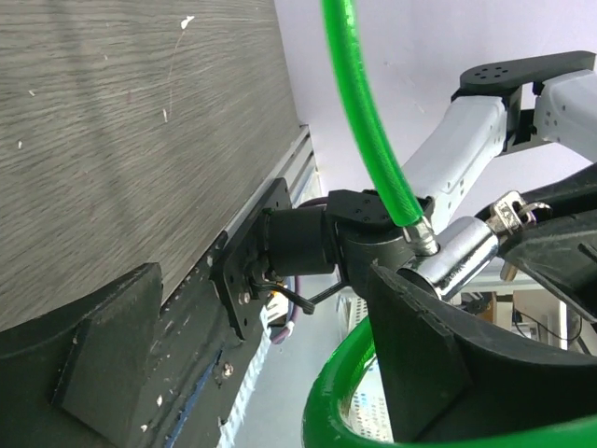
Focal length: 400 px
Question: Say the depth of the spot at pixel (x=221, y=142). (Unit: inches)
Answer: 12.8

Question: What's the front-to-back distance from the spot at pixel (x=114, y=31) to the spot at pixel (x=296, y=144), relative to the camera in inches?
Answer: 14.1

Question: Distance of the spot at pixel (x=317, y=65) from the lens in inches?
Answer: 22.9

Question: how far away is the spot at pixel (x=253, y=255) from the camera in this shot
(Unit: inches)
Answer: 13.6

